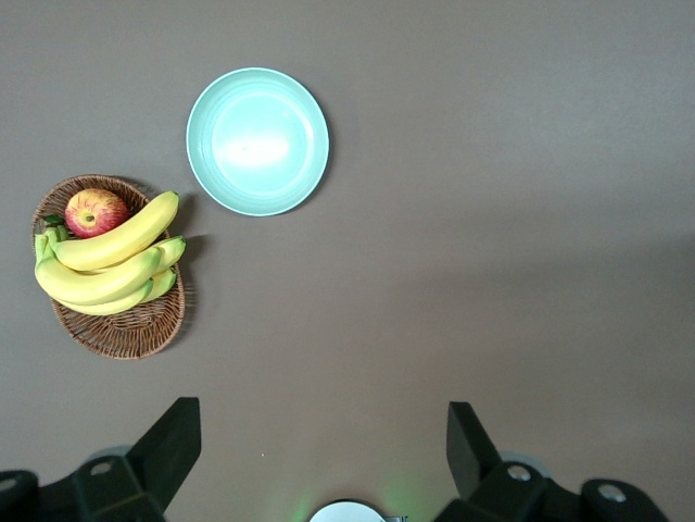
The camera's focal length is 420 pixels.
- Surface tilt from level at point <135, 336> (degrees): 30
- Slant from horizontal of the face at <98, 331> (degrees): 36
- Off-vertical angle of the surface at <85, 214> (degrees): 81
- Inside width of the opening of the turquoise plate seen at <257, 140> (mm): 185
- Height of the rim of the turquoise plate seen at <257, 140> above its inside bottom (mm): 19
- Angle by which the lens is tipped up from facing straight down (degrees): 12
